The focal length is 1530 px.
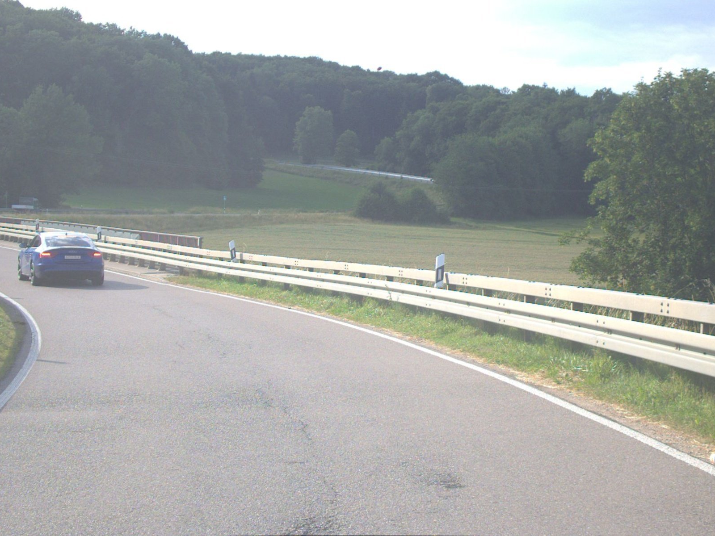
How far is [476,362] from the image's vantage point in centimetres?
1813

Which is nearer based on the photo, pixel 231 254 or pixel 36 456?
pixel 36 456

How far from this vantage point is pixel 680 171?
53.4 m

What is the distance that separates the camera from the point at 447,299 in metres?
22.4

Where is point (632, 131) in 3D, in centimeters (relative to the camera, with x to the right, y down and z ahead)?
(984, -483, 5491)

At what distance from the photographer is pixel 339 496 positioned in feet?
30.0

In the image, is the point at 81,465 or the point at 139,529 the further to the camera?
the point at 81,465

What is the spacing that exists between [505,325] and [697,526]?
1256 cm

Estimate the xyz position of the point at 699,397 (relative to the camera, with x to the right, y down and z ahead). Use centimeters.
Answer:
(281, 106, 1261)

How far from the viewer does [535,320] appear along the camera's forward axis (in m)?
17.8

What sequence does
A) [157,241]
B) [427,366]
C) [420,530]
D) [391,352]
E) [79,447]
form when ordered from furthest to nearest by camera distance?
1. [157,241]
2. [391,352]
3. [427,366]
4. [79,447]
5. [420,530]

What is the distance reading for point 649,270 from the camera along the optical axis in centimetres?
5510

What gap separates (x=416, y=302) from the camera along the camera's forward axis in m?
24.2

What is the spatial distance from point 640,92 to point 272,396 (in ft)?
139

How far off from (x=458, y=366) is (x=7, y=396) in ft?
17.0

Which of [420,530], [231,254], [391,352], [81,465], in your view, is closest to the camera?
[420,530]

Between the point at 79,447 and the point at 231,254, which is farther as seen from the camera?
the point at 231,254

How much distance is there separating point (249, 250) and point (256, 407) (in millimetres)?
23985

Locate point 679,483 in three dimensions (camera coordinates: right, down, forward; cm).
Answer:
(195, 130, 929)

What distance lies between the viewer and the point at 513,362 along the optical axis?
57.4ft

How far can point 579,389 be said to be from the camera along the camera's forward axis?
14.8 metres

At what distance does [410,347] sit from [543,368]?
432cm

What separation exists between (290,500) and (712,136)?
159ft
